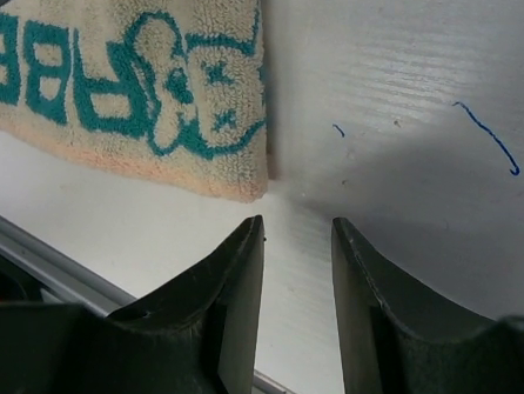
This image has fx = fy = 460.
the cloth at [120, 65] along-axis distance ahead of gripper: 54 mm
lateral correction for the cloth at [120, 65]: left
